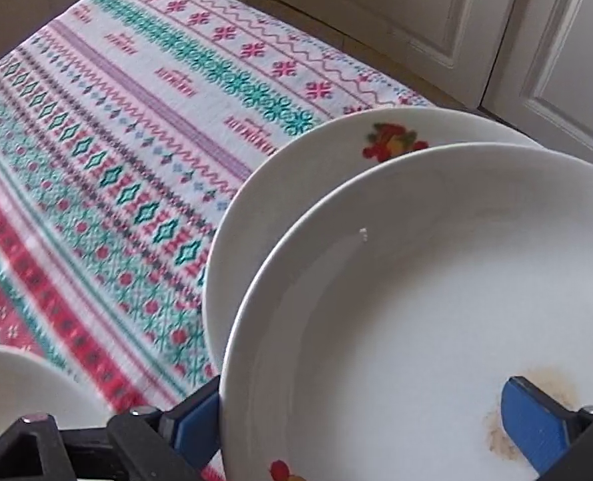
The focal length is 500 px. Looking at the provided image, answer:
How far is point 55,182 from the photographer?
0.854ft

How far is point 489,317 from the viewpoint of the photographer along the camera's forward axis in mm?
155

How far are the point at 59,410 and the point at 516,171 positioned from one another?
0.197 meters

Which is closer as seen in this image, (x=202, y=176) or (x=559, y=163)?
(x=559, y=163)

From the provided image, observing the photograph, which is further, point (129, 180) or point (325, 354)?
point (129, 180)

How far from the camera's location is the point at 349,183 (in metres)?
0.154

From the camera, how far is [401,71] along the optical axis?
2.996 ft

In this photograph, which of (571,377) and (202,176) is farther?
(202,176)

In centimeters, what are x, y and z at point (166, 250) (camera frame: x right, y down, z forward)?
(-6.3, 0.4, 23.5)

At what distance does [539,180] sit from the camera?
0.153 m

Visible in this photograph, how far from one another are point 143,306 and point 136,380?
35mm

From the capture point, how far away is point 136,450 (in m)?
0.082

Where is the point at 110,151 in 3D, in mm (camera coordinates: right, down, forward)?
(-107, -51, 268)

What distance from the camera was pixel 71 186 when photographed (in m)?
0.258

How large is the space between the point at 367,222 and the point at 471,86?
76.0cm

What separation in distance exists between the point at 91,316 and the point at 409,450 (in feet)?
0.519

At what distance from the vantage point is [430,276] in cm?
15.9
